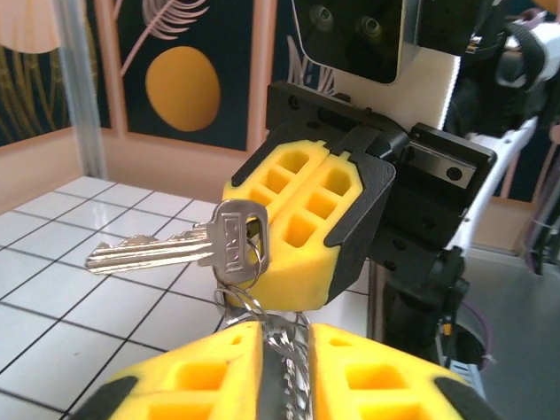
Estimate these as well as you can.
Please identify which of the surface at (127, 58) and the surface at (378, 136) is nearest the camera. -> The surface at (378, 136).
What depth does the camera see the surface at (96, 378) at? Give it in metres. -> 0.390 m.
Compare the depth of the surface at (50, 64) and the surface at (424, 68). Which is farther? -> The surface at (50, 64).
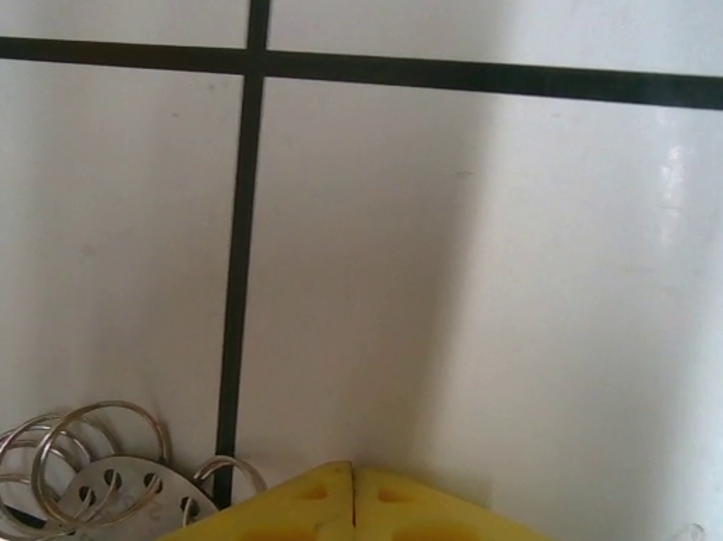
What depth does the camera see the surface at (180, 312) at? Give it in metres. -> 0.099 m.
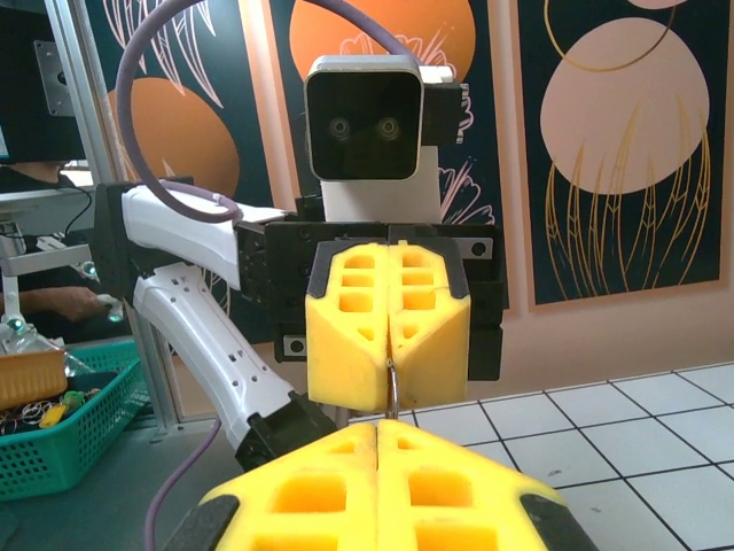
What depth does the camera see the surface at (474, 498) at? Give it in metres. -> 0.069 m.
